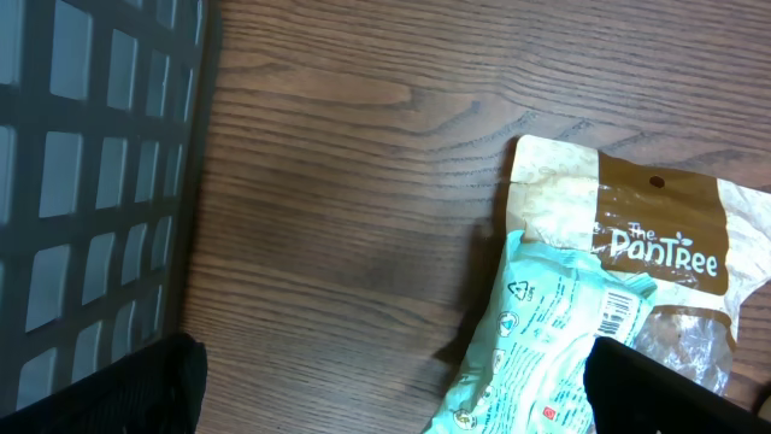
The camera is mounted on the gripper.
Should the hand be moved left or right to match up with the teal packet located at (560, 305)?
right

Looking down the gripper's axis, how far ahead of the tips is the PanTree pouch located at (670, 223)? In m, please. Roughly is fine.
0.10 m

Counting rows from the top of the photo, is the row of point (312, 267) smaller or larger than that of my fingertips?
smaller

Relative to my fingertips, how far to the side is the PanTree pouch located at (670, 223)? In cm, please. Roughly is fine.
right 14 cm

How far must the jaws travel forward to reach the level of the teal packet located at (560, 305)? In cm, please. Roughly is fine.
7 cm

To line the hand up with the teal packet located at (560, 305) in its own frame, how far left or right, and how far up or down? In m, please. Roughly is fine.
right 0.08 m, then down 0.04 m

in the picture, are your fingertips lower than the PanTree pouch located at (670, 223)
yes

